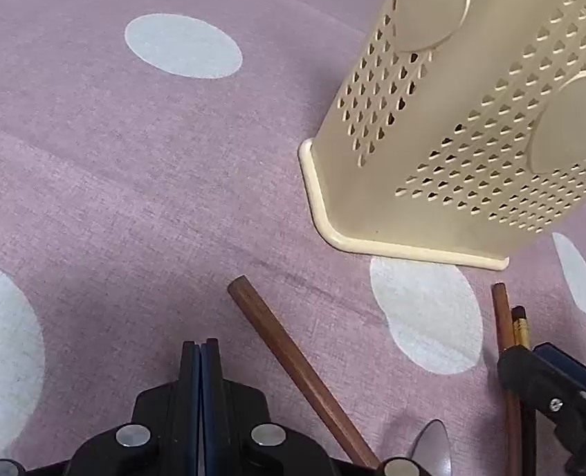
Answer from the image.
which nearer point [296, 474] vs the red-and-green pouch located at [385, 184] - No red-and-green pouch in this image
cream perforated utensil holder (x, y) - [497, 78]
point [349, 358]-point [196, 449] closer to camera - Point [196, 449]
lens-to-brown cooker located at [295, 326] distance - No brown cooker visible
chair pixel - No chair visible
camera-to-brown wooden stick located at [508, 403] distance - 170 mm
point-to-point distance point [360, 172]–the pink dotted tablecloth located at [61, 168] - 114 mm
